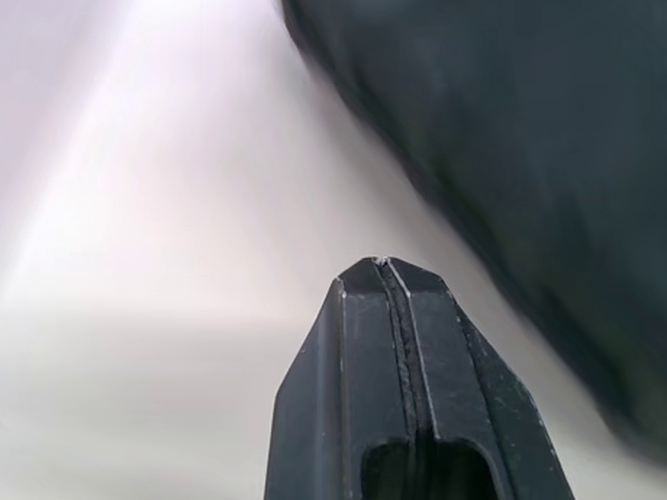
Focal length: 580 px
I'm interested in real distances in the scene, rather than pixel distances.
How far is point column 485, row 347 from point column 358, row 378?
Approximately 1.8 centimetres
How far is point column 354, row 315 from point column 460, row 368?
Approximately 1.5 centimetres
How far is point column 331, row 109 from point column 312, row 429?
Approximately 19.3 centimetres
